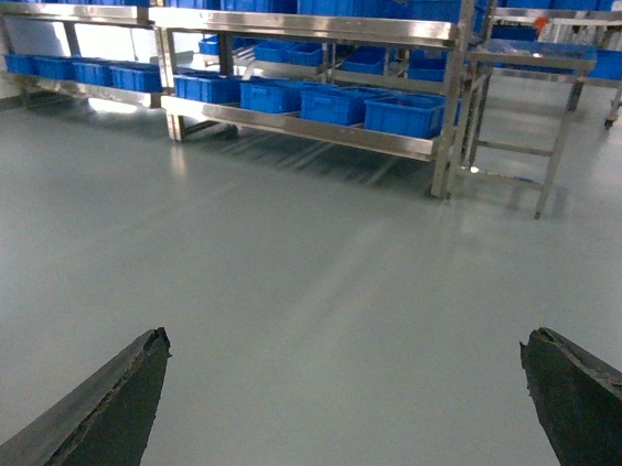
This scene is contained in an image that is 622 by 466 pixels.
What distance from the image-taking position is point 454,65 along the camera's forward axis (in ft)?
6.87

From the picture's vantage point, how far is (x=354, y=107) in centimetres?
248.2

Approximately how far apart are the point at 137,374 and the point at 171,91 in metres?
3.21

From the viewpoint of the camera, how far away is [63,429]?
6.7 cm

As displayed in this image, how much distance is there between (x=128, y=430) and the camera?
0.08 metres

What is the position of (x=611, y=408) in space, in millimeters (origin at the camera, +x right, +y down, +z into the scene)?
(51, 30, 76)

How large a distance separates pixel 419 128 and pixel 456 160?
11.65 inches

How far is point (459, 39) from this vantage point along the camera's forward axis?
206.8cm

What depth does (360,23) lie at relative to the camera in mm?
2138

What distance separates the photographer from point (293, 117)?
255.4cm

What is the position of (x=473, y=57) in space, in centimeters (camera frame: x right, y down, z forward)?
(76.4, -82.6, 210.5)

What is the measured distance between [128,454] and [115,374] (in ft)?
0.05

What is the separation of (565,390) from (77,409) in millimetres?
89

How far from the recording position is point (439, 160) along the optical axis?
93.47 inches

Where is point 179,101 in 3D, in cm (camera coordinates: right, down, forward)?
(-86.6, -86.2, 290.2)

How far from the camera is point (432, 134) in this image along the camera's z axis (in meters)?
2.37
